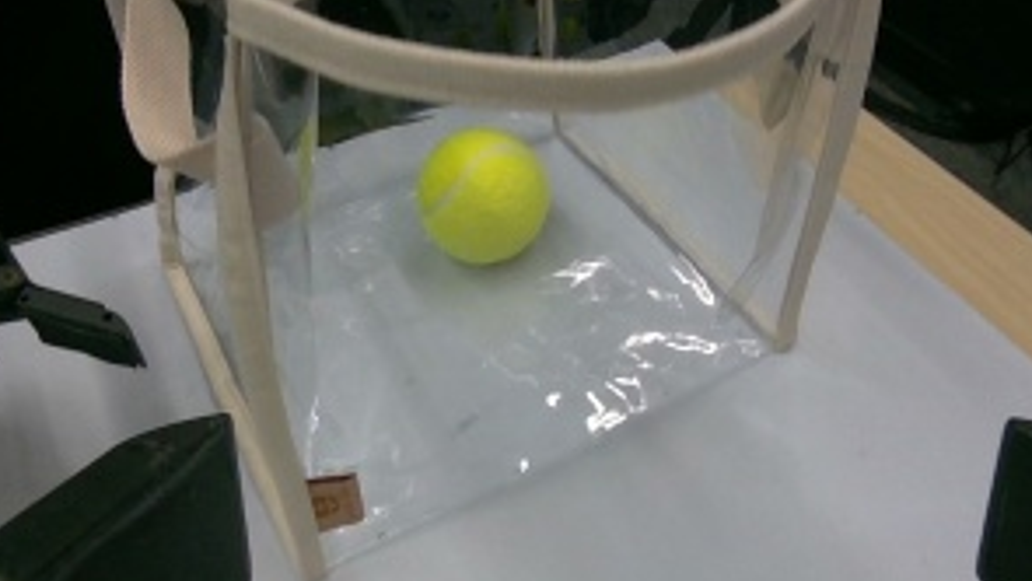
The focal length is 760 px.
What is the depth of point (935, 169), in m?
0.48
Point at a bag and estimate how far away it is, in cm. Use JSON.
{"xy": [421, 376], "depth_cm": 36.4}
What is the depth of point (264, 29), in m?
0.15
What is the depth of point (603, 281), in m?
0.40
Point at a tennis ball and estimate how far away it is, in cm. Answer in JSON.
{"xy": [484, 180], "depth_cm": 35.9}
